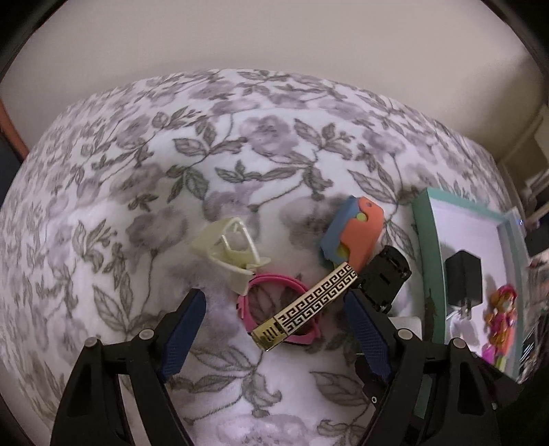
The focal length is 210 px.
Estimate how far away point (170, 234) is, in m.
0.175
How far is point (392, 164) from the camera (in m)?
0.223
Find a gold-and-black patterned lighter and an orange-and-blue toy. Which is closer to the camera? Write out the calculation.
Gold-and-black patterned lighter: at (305, 307), depth ≈ 12.3 cm
Orange-and-blue toy: at (354, 236), depth ≈ 16.1 cm
Compare the depths: 12.3 < 16.1
Answer: gold-and-black patterned lighter
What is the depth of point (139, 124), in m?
0.239
